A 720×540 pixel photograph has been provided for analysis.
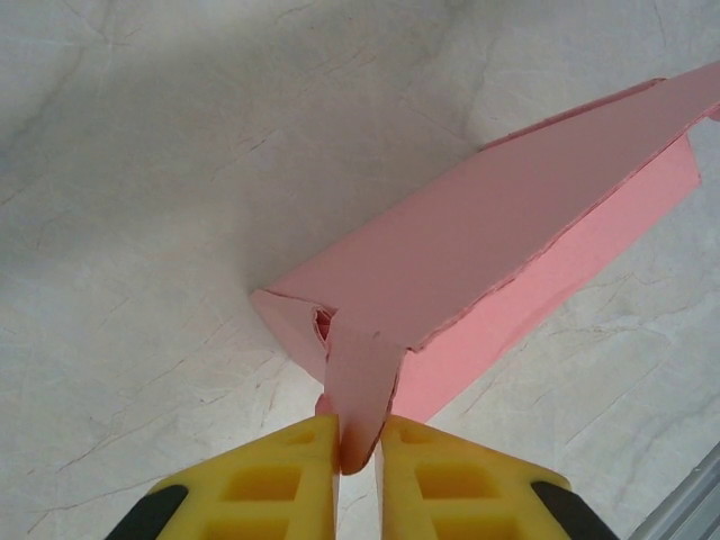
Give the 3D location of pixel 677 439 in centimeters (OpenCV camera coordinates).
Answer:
(23.6, 12.2, 31.8)

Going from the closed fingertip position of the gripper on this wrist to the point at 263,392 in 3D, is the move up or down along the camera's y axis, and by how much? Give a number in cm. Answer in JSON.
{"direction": "down", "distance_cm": 2.1}

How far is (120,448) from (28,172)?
11.6 centimetres

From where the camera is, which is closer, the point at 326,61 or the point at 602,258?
the point at 602,258

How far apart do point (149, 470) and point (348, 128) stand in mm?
179

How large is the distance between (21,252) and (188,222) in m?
0.062

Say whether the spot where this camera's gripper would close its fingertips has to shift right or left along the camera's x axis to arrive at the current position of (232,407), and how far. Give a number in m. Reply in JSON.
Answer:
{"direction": "left", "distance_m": 0.055}

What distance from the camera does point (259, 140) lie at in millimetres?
202

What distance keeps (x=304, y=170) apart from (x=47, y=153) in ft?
0.341

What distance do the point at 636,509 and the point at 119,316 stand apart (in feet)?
1.141

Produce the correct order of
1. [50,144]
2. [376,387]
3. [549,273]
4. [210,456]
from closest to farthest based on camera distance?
[376,387], [549,273], [50,144], [210,456]

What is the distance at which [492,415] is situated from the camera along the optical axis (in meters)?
0.254

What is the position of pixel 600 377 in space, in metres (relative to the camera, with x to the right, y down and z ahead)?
(0.162, 0.069, 0.287)

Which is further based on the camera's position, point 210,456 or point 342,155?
point 342,155

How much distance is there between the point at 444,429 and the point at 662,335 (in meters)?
0.186

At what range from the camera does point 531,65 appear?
262mm

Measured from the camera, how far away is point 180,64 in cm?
18.9

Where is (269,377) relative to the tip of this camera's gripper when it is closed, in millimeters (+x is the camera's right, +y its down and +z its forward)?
(-40, 14, 112)

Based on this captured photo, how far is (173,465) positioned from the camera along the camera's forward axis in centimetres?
18.9

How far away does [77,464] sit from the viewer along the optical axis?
0.577 feet

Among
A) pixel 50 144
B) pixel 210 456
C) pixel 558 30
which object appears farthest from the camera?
pixel 558 30

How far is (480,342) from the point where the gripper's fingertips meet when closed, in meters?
0.048

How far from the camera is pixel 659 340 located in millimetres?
309

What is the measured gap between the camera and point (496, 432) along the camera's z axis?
0.255 m

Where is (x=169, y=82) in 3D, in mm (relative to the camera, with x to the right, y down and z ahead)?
(-79, -81, 187)

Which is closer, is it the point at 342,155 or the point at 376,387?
the point at 376,387

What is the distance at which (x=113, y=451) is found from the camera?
0.181 m
